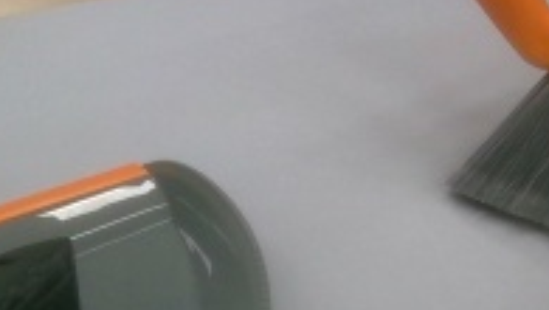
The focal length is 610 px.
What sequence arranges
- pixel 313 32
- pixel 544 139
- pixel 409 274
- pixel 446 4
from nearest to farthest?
pixel 409 274 < pixel 544 139 < pixel 313 32 < pixel 446 4

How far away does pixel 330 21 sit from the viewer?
0.399 meters

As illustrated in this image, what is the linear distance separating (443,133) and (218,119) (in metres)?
0.109

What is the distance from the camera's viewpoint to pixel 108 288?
0.199 metres

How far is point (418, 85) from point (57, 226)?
20.5 cm

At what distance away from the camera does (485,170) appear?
25.6 cm

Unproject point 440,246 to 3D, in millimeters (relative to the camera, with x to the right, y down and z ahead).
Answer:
(64, 35, 230)

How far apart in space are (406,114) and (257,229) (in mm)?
118

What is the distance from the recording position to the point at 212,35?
0.368 m

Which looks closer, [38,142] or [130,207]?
[130,207]

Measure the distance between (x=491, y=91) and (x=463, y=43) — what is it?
0.194ft

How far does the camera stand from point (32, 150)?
0.263 m

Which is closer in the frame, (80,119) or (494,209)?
(494,209)

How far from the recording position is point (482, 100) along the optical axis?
32.7cm

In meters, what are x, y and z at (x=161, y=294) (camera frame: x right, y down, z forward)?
(-0.037, 0.046, 0.199)

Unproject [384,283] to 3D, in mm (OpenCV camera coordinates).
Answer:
(39, 46, 213)

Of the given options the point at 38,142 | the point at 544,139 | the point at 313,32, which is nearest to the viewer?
the point at 544,139

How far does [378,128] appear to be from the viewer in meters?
0.297

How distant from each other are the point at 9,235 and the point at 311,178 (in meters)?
0.119

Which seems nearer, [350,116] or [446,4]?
[350,116]

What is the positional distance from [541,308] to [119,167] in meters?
0.172

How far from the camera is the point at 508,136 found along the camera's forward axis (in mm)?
257

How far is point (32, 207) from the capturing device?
22.7 centimetres
